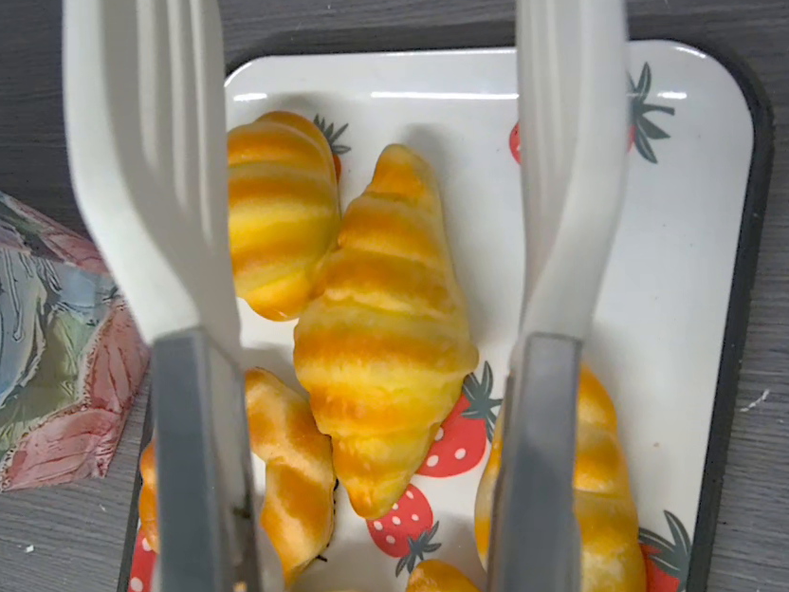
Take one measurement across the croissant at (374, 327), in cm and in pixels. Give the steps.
Physical size ~ 7.3 cm
Endpoints: (312, 300), (471, 371)
Size in pixels = sqrt((471 - 312)**2 + (371 - 300)**2) = 174 px
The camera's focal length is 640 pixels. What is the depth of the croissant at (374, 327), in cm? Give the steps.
Depth = focal length * physical size / size in pixels = 640 * 7.3 / 174 = 26.9 cm
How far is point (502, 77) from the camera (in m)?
0.282
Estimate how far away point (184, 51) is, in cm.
8.6
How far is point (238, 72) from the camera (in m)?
0.325
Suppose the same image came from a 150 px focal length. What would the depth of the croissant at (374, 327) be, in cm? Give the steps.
Depth = focal length * physical size / size in pixels = 150 * 7.3 / 174 = 6.3 cm
